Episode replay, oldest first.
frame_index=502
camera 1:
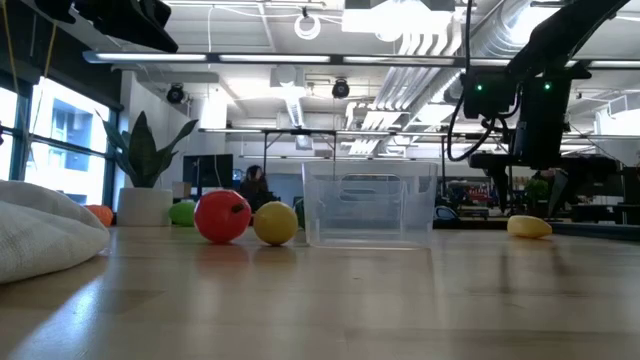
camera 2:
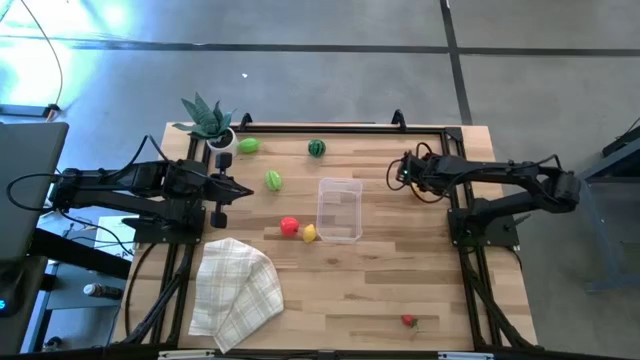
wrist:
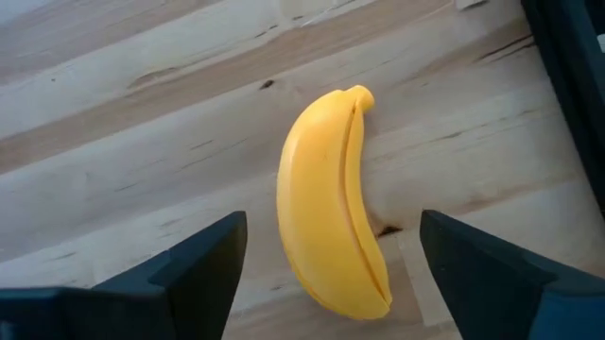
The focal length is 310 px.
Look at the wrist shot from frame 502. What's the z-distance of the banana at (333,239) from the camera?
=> about 0.122 m
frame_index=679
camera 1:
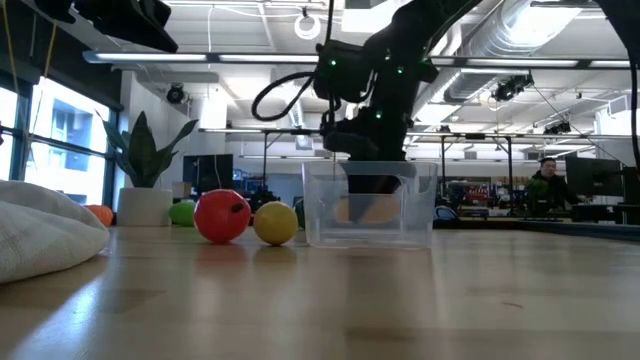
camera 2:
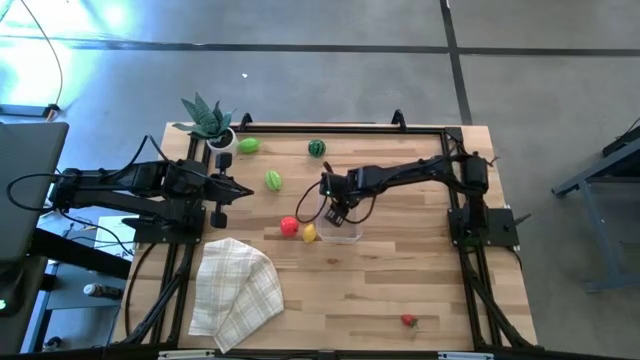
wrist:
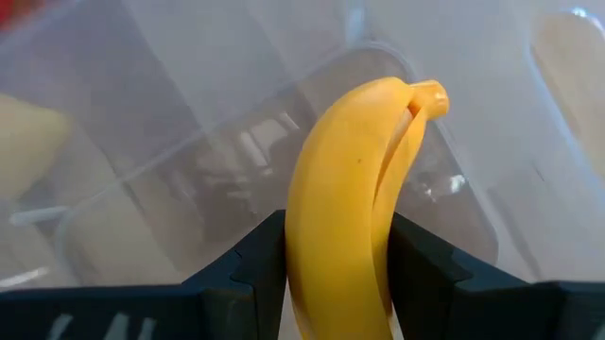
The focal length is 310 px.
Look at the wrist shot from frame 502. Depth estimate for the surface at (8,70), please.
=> about 0.167 m
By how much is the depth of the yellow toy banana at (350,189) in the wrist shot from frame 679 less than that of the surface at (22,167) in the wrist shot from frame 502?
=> 0.085 m
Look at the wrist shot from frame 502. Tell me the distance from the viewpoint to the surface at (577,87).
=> about 0.130 m
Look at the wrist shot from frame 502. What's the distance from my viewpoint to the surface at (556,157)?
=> about 0.140 m
